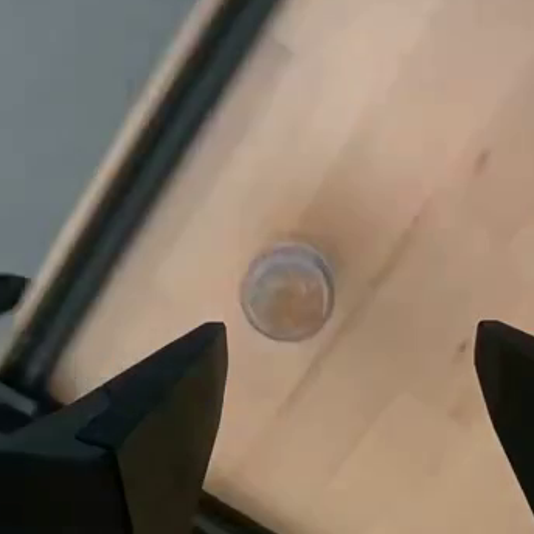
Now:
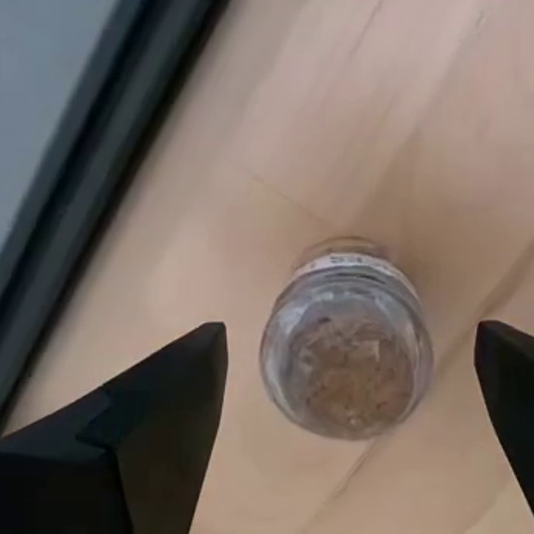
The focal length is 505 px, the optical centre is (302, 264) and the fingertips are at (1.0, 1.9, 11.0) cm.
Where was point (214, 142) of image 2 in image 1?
[212, 173]
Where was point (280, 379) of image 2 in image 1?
[252, 305]
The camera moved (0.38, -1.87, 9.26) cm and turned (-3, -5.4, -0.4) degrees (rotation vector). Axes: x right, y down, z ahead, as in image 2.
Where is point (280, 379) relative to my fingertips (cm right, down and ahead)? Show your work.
Same point in image 1: (252, 305)
Lens distortion: small
Without the rotation = (252, 305) rotated by (3, 5.4, 0.4) degrees = (300, 278)
Parallax in y = 278 − 379 = -101 px
Pixels from centre = 278 − 264 = 14 px
Depth = (focal length × move down − pixels from centre × move ahead) ÷ parallax = (505 × (-1.87) − 14 × 9.26) ÷ (-101) = (-944.35 − 129.64) ÷ (-101) = -1073.99 ÷ (-101) = 10.6 cm
Right of the camera = (x − centre x) × depth ÷ focal length = (280 − 302) × 10.6 ÷ 505 = -0.5 cm
Down from the camera = (y − centre y) × depth ÷ focal length = (379 − 264) × 10.6 ÷ 505 = 2.4 cm
From the fingertips = (right, down, depth) − fingertips = (-0.5, 2.4, 10.6) − (1.0, 1.9, 11.0) = (-1.5, 0.5, -0.4) cm
Between the fingers? yes
